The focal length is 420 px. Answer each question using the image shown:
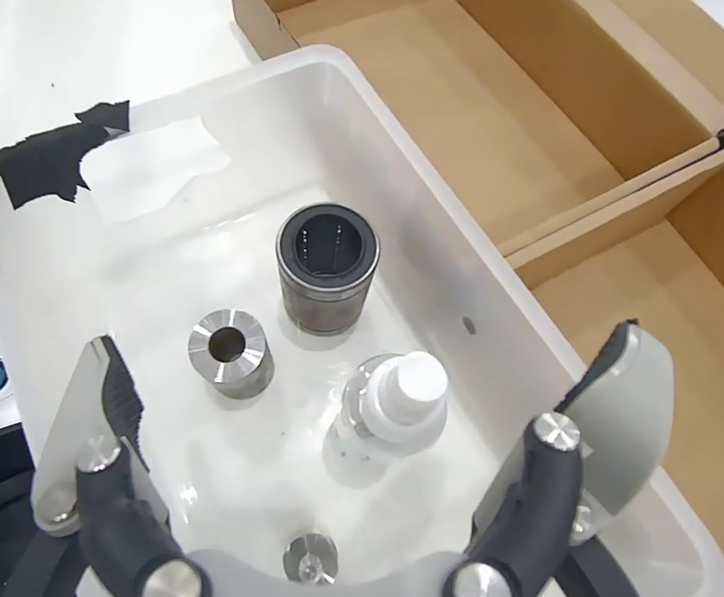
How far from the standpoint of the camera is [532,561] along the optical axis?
0.215ft

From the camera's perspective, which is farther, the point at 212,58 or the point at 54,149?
the point at 212,58

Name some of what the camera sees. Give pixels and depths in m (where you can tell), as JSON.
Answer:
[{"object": "steel bushing", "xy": [230, 350], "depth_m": 0.212}, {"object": "black cylindrical bearing", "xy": [327, 269]}, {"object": "clear plastic bin", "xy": [369, 138]}]

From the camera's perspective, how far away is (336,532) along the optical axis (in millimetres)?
218

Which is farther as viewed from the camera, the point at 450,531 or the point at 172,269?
the point at 172,269

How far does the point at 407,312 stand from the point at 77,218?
195 millimetres

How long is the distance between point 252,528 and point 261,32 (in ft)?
1.14

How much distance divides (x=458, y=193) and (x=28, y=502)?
2.043 feet

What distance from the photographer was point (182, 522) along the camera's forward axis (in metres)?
0.21

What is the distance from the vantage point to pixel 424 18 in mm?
382

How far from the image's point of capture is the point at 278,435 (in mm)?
233

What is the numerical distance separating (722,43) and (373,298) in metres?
0.46

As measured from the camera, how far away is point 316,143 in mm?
268

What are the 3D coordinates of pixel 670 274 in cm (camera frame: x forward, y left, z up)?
(29.7, -22.1, 1.7)

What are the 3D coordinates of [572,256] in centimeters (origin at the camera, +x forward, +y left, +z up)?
(26.0, -13.0, 2.6)

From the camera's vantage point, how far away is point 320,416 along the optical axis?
0.24 metres

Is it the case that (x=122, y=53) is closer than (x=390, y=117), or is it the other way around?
(x=390, y=117)

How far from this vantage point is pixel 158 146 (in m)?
0.21
